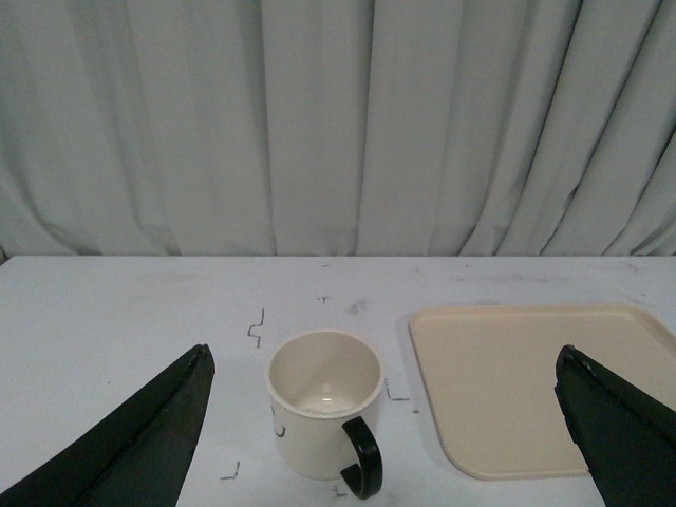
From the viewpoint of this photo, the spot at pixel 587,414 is 3.5 in away.
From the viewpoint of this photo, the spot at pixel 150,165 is 20.9 in away.
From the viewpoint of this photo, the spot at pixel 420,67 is 18.0 in away.
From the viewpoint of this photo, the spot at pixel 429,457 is 13.8 in away.
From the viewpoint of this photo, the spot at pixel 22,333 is 19.0 in away.
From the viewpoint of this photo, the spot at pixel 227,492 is 12.8 in away.
